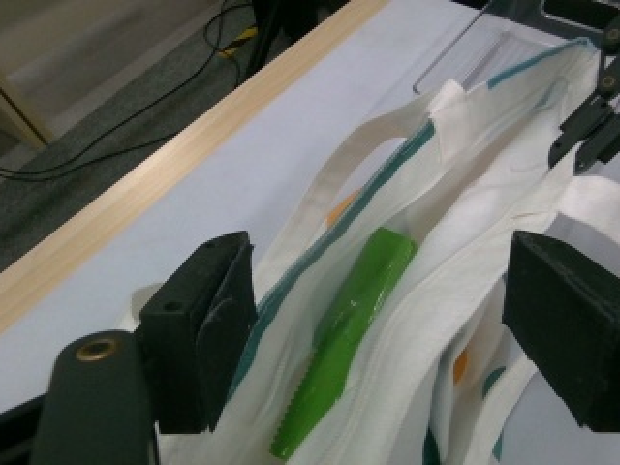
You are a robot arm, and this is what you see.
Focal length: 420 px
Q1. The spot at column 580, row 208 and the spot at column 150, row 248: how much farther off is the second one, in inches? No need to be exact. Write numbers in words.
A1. eight inches

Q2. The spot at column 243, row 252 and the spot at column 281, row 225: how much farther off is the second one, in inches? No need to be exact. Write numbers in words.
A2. eleven inches

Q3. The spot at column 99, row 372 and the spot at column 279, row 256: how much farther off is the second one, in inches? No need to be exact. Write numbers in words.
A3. eleven inches

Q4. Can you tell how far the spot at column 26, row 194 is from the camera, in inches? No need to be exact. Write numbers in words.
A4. fifty inches

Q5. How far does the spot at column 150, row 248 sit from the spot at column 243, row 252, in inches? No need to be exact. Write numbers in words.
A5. twelve inches

